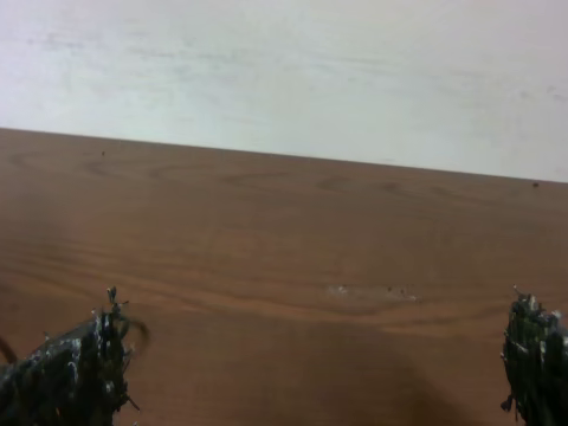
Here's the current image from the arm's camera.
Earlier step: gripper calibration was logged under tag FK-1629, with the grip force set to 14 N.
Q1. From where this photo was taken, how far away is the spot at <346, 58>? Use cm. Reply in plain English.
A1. The camera is 53.5 cm from the spot at <346, 58>.

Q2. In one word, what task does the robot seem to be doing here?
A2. Unclear

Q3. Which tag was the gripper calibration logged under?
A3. The gripper calibration was logged under tag FK-1629.

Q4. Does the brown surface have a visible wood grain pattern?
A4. Yes, wood grain lines can be seen across it.

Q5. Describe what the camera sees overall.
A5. A brown surface with wood grain fills most of the view, with a pale, slightly smudged area above it. Two dark, ragged-looking gripper fingers poke in at the bottom left and bottom right corners. Nothing is held between them.

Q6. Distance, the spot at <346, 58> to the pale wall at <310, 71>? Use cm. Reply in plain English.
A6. approx 5.3 cm

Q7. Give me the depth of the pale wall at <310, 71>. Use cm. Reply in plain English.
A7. Estimated at 55.0 cm.

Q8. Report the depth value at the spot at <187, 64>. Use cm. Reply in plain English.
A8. About 56.4 cm.

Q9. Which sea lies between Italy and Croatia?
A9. The Adriatic Sea

